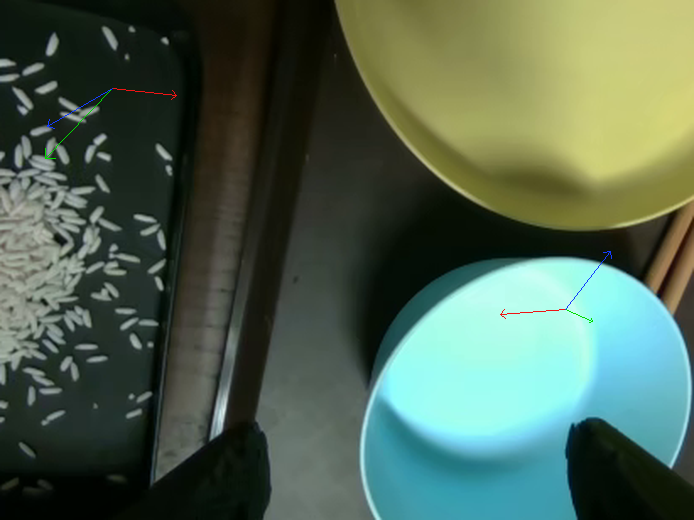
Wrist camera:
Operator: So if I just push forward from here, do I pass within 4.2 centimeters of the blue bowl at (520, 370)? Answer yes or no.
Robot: No.
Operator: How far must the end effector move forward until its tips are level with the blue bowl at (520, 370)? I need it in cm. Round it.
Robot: Roughly 11 centimeters.
